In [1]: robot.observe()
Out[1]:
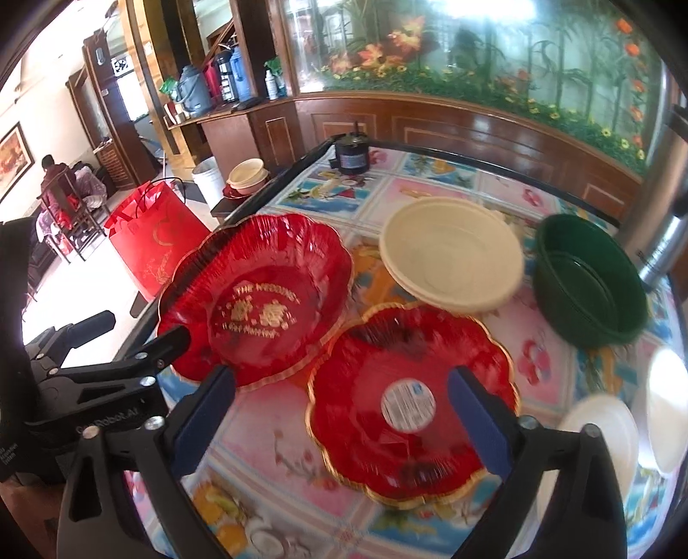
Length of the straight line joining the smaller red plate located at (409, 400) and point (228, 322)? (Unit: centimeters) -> Best guess: 18.8 cm.
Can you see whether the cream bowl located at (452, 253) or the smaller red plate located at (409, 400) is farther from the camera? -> the cream bowl
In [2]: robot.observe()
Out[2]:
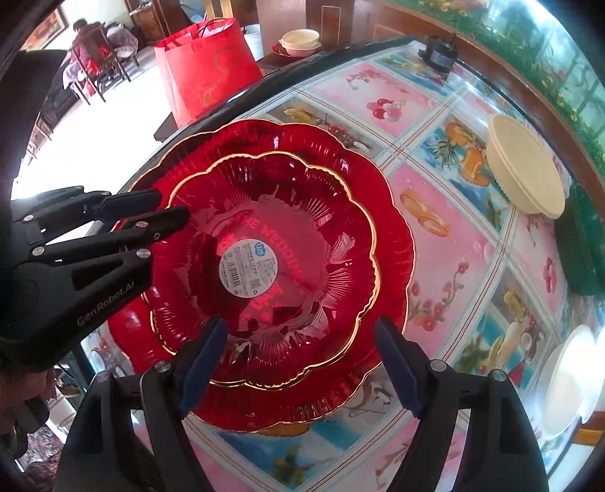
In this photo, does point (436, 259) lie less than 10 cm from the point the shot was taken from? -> no
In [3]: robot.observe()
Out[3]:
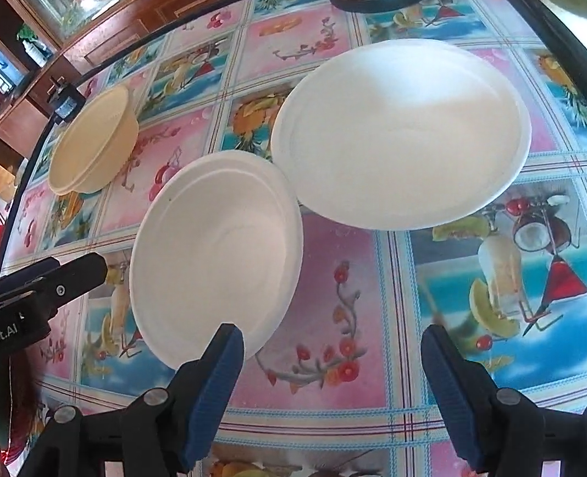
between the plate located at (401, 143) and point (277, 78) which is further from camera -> Point (277, 78) is further.
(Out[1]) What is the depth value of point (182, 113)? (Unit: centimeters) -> It's roughly 114.1 cm from the lens.
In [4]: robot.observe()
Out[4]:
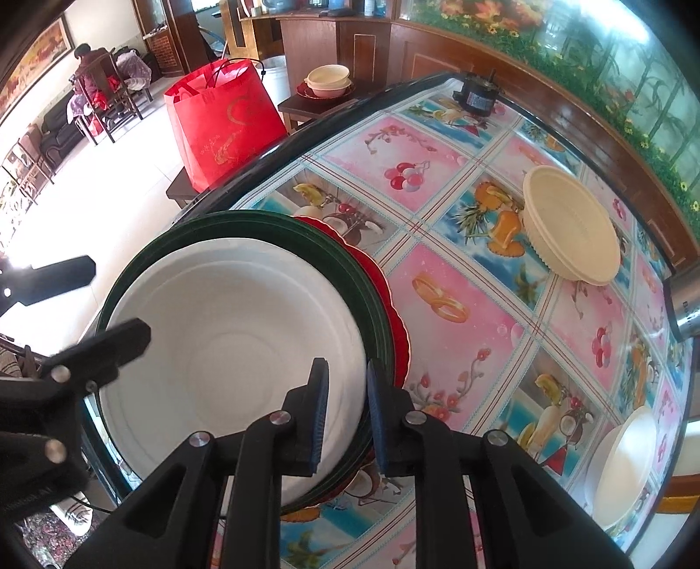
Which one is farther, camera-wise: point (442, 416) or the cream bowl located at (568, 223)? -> The more distant is the cream bowl located at (568, 223).
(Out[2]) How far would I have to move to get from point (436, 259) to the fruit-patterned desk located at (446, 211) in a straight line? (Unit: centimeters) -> It's about 4.7 cm.
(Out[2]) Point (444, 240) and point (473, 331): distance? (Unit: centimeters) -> Around 8.1 cm, point to point.
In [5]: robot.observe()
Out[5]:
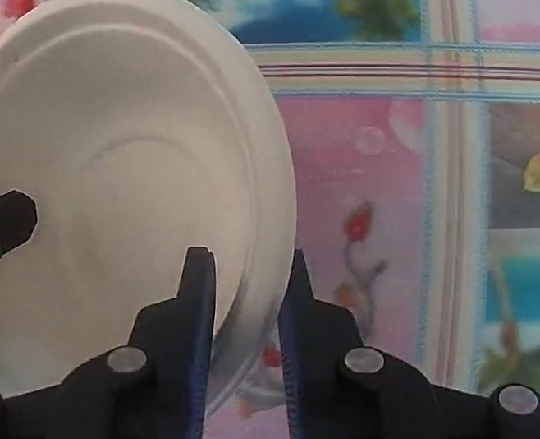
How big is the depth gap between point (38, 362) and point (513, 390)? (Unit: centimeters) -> About 7.3 cm further away.
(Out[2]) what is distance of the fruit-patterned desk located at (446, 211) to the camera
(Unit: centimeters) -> The fruit-patterned desk located at (446, 211) sits about 17.3 cm away.
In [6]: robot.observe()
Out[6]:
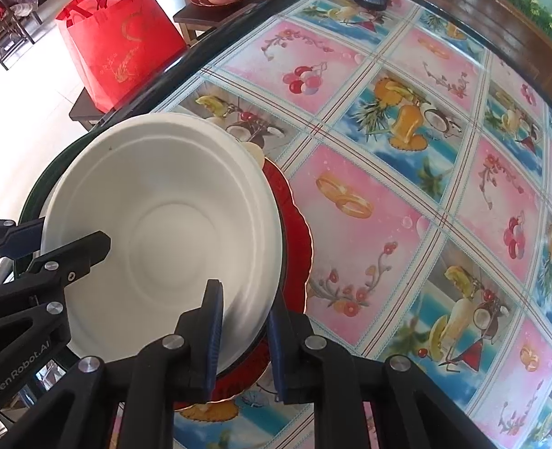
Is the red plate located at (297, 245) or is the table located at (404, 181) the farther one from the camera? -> It's the table.
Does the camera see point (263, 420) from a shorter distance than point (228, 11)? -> yes
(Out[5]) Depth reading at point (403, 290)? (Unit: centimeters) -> Its depth is about 15.9 cm.
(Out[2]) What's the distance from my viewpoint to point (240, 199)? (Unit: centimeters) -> I'd say 16.6 cm.
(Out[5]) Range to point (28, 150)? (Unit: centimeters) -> The depth is 15.9 cm.
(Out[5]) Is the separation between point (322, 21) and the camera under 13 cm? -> no
